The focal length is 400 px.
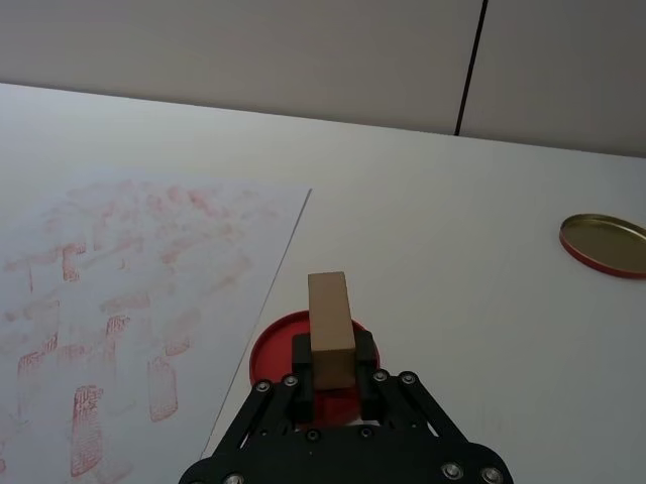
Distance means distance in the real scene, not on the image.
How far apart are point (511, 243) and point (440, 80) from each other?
22.5 centimetres

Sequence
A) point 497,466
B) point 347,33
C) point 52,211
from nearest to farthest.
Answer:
point 497,466 → point 52,211 → point 347,33

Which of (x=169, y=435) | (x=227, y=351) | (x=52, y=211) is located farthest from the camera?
(x=52, y=211)

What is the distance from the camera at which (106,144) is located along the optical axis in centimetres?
40.0

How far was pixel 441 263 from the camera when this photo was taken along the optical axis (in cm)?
27.1

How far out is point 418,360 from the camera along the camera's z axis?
0.21m

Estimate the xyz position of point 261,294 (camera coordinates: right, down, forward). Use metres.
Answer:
(-0.039, 0.032, 0.243)

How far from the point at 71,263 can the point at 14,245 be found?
5.1 cm

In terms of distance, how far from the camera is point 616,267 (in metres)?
0.26

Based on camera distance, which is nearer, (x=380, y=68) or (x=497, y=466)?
(x=497, y=466)

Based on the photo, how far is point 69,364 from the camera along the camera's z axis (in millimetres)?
200

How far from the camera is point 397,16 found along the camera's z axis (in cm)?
40.3

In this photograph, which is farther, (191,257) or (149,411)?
(191,257)

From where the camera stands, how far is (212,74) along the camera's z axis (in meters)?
0.48

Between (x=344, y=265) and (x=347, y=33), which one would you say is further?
(x=347, y=33)

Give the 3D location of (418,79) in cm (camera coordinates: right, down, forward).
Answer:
(10.2, -17.9, 43.3)

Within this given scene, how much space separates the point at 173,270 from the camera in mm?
258

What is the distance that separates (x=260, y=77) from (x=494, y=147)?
0.906ft

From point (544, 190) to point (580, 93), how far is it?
140 millimetres

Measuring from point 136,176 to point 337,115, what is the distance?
24.0 cm

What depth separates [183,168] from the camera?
0.36m

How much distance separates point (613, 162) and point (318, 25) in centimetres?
33.4

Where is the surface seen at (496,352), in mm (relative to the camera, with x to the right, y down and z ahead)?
(93, 60, 214)
